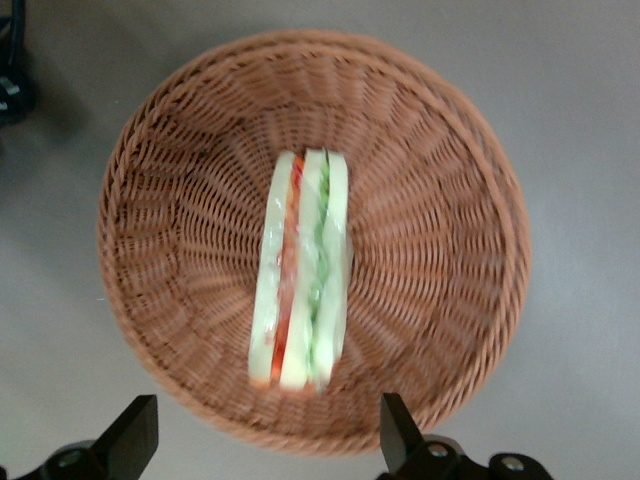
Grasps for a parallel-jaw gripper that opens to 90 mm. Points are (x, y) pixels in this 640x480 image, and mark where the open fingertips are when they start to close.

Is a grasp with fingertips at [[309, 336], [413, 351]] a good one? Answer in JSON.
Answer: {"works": false, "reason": "finger_hits_object"}

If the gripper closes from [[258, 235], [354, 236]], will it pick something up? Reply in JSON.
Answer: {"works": true}

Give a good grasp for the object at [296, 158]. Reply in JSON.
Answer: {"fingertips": [[250, 257], [364, 272]]}

